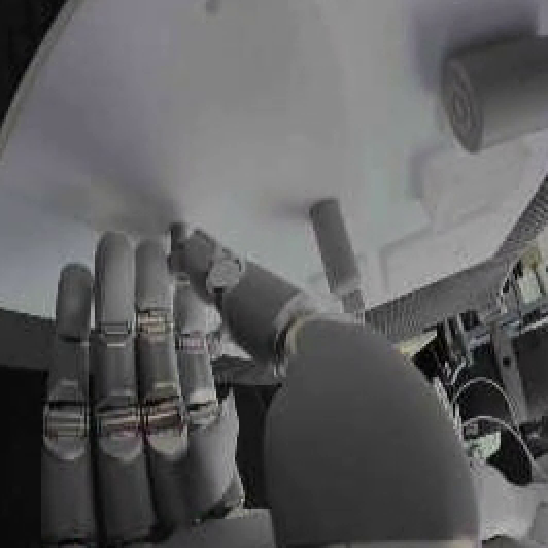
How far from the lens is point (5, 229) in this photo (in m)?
0.089

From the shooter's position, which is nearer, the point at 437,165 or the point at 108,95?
the point at 108,95

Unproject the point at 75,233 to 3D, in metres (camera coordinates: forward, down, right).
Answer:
(0.112, -0.020, -0.092)

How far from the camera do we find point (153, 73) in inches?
2.88

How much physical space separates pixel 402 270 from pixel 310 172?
7.66 inches

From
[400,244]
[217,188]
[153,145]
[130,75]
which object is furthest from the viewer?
[400,244]

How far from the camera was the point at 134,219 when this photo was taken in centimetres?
11.9

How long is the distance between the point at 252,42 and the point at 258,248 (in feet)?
0.346

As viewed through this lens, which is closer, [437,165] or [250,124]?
[250,124]

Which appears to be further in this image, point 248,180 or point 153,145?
point 248,180

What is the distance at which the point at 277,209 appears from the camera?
0.146 meters

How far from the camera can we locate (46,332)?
186 mm

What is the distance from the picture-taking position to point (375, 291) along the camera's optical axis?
0.315m

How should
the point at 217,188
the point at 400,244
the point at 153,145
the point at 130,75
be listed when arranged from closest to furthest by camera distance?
the point at 130,75
the point at 153,145
the point at 217,188
the point at 400,244

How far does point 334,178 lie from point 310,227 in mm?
37

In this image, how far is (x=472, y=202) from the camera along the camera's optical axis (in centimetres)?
18.7

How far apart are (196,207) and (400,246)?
174mm

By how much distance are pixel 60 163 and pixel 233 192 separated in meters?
0.073

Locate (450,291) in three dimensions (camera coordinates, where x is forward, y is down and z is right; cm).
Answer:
(41.9, 1.0, 29.4)

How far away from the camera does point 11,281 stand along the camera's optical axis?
116mm

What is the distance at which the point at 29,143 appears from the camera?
70mm

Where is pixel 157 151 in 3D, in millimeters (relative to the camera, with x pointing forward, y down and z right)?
(96, -38, -42)

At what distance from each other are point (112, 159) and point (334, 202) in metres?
0.100
